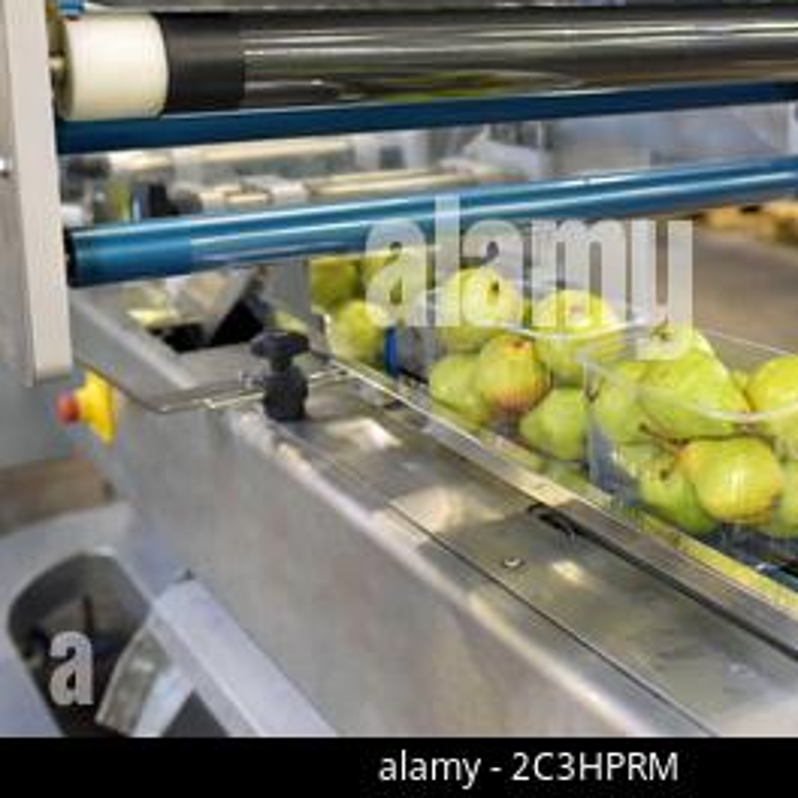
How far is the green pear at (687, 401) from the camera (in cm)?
81.6
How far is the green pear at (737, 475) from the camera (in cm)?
80.0
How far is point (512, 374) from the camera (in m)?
0.958
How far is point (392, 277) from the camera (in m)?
1.165
